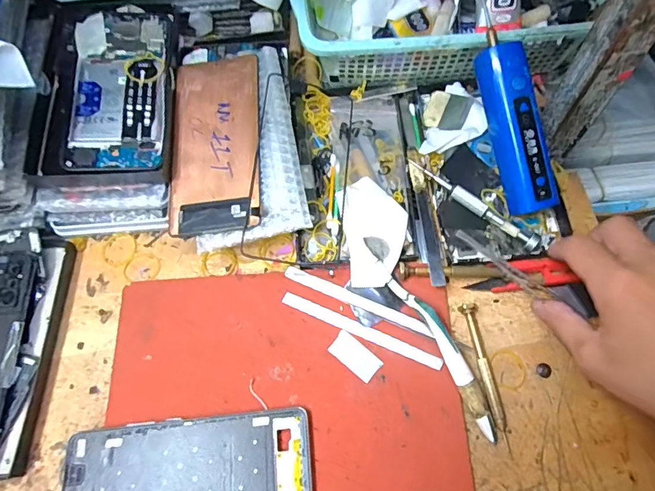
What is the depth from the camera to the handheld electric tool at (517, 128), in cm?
35.6
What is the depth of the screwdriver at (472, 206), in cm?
37.2
